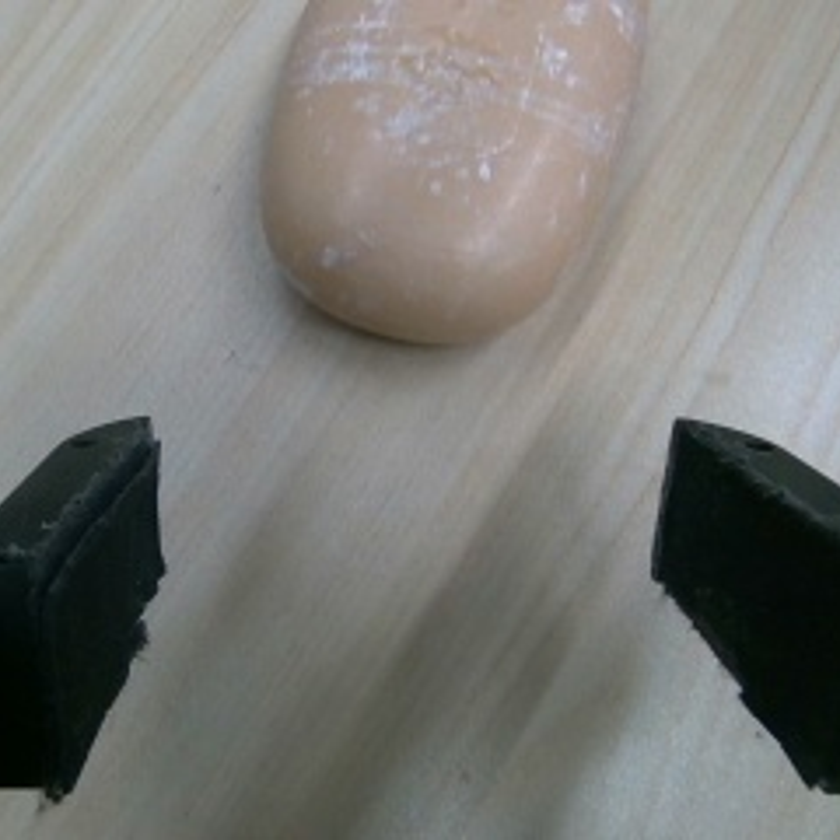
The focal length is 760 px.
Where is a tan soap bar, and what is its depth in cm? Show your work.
Pixel: (449, 148)
Endpoints: (264, 173), (610, 173)
Span in the image = 610 − 264 = 346 px
True span ≈ 5.6 cm
Depth = focal length × true span ÷ span in the image = 760 × 5.6 ÷ 346 = 12.3 cm
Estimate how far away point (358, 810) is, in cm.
12.1
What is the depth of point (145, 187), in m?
0.145
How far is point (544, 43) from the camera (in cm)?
11.9
